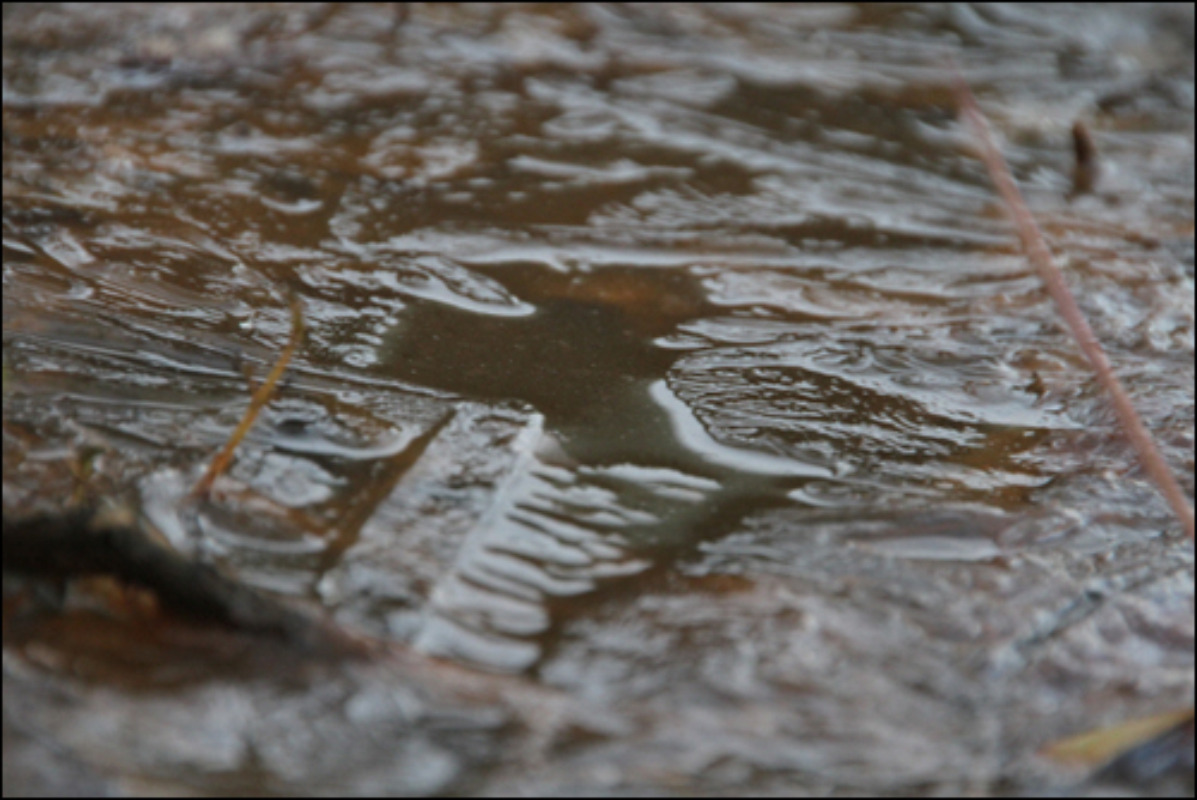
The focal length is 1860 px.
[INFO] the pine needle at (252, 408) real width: 0.2 cm
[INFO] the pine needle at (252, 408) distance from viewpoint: 30.0 cm
